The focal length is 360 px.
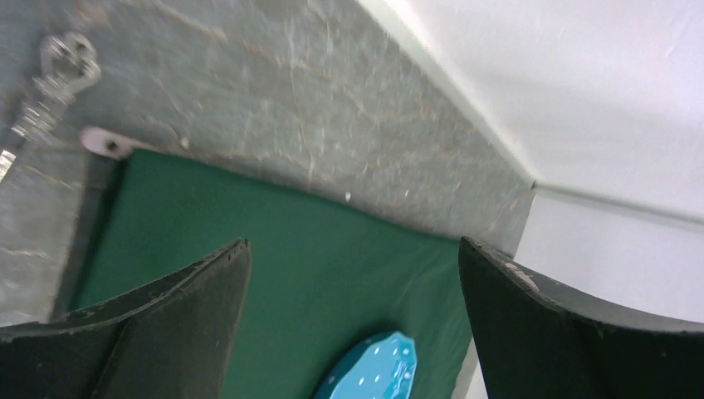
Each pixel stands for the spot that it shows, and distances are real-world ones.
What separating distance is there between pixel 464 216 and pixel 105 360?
52.9 centimetres

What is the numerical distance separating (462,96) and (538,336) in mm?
413

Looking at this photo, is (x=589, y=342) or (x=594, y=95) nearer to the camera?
(x=589, y=342)

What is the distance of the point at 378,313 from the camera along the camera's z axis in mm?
420

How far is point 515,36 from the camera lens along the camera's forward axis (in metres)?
0.319

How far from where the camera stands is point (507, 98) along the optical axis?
454 millimetres

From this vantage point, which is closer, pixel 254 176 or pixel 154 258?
pixel 154 258

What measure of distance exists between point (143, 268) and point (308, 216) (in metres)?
0.118

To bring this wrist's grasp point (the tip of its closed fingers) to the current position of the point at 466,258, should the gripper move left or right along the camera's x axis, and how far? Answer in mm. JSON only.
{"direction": "right", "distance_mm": 44}

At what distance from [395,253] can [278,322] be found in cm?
15.3

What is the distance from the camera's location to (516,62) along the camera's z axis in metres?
0.363

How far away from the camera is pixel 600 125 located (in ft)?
1.442

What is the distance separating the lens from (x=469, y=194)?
543 millimetres

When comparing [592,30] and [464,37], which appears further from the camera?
[464,37]

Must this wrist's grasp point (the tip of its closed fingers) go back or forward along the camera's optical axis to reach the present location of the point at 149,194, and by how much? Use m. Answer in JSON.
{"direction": "forward", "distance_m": 0.035}

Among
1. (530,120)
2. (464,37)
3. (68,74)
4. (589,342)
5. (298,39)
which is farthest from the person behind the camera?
(530,120)

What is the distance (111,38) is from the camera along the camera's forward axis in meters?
0.174

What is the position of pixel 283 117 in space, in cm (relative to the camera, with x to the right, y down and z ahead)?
(-5.4, -6.0, 26.1)

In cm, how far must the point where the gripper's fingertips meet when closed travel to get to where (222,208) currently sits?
11.0

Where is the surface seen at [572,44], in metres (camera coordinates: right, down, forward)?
(0.183, -0.133, 0.304)

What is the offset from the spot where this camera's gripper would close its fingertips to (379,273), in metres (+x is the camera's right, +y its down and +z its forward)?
(0.026, 0.062, 0.246)

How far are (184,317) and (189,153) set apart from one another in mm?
150

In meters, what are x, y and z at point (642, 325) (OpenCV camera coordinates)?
(0.048, 0.021, 0.060)

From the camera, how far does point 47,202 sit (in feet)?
0.565

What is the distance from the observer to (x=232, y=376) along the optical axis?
11.07 inches

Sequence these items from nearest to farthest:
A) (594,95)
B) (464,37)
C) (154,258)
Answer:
(154,258) < (464,37) < (594,95)

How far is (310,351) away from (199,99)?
251mm
